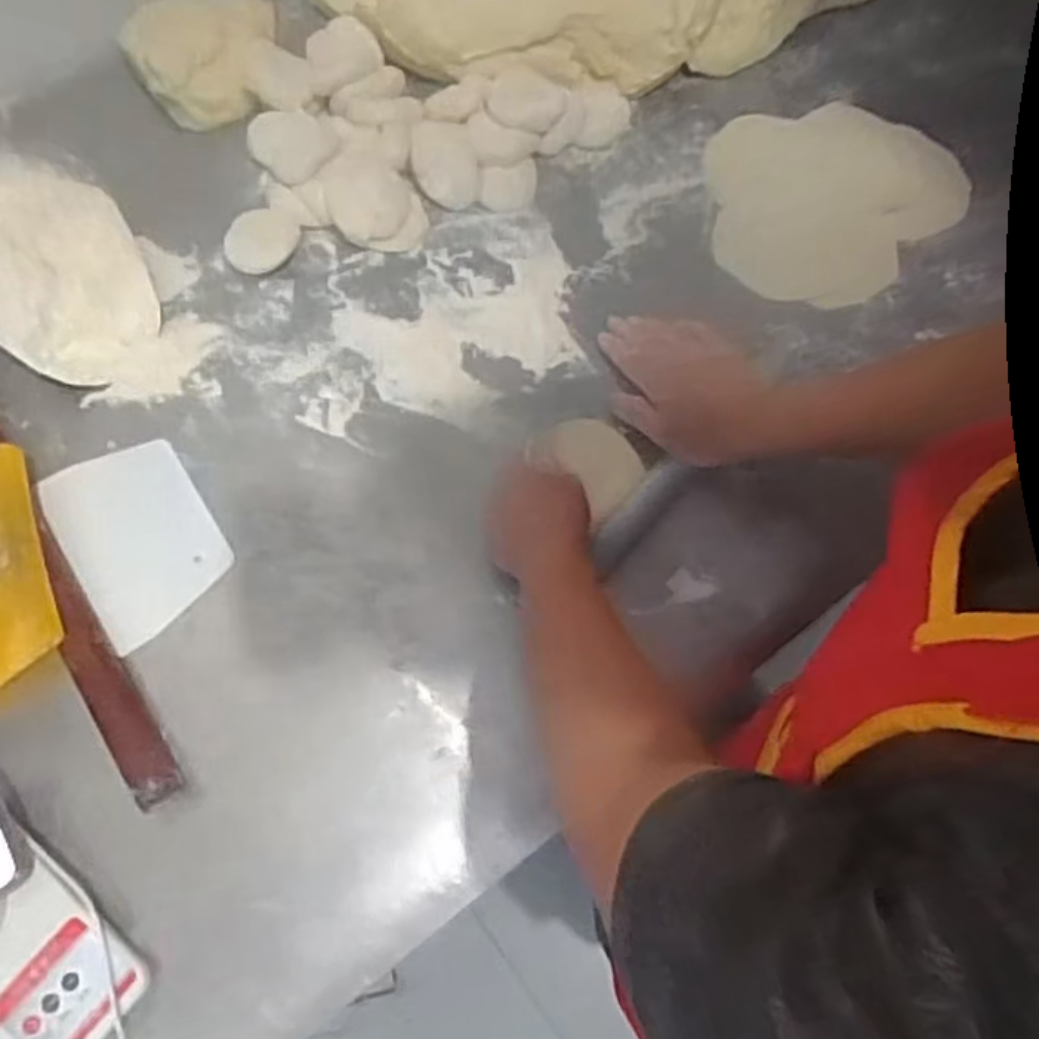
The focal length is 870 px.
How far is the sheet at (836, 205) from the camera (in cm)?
76.6
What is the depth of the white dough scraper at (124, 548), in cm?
64.4
